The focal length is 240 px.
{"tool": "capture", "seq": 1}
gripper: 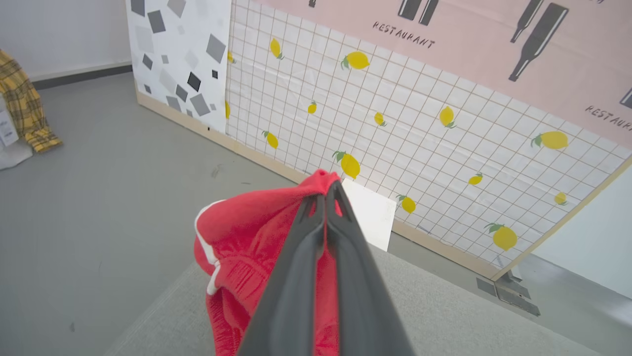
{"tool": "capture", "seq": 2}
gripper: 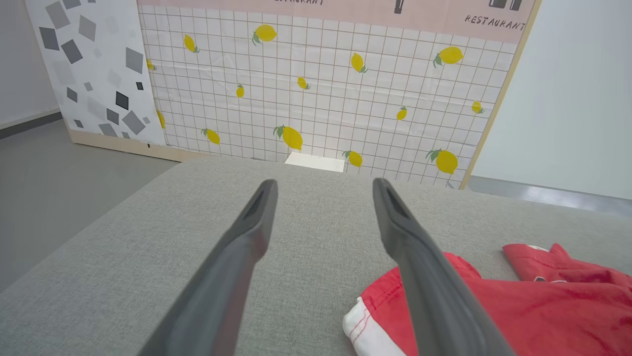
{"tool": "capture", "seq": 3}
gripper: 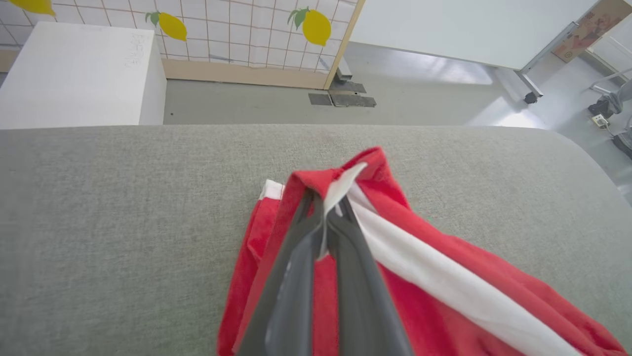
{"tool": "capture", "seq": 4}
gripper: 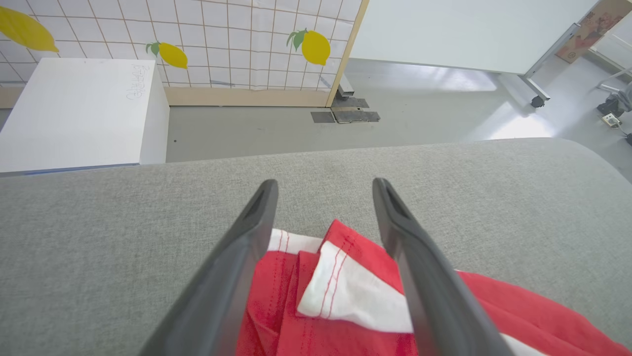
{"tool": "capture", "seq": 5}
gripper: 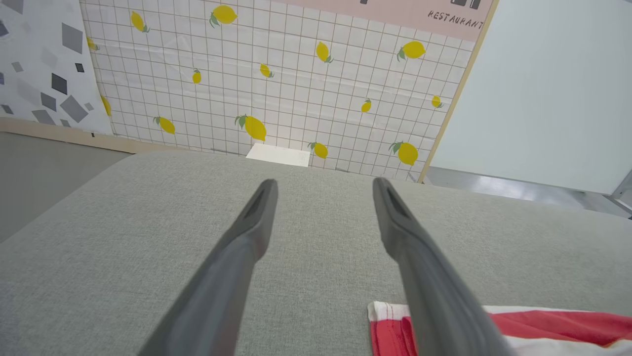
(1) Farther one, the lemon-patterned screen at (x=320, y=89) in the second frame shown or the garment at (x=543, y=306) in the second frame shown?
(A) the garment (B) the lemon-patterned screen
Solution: B
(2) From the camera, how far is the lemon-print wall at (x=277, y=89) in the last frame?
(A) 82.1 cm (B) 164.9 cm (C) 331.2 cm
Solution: A
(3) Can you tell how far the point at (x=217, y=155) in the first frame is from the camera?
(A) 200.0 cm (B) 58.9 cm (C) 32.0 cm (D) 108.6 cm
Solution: D
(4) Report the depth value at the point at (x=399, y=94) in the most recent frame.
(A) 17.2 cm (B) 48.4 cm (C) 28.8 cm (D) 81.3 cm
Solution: D
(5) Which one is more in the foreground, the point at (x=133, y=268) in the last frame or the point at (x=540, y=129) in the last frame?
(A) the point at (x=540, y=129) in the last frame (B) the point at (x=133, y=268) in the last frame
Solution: B
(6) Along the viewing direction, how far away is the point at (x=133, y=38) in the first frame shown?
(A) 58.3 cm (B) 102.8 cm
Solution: B
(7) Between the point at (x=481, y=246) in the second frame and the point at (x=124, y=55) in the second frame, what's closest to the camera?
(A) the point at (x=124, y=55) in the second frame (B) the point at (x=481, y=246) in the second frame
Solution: B
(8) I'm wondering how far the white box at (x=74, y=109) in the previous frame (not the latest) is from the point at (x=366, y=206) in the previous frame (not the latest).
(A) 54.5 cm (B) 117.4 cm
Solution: A
